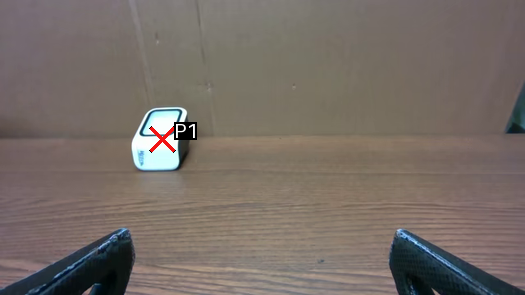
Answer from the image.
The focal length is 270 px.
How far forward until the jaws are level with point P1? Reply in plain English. The axial distance from the jaws to point P1 is 38.5 cm.
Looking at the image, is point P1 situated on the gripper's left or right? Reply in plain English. For alignment with point P1, the direction of travel is left.
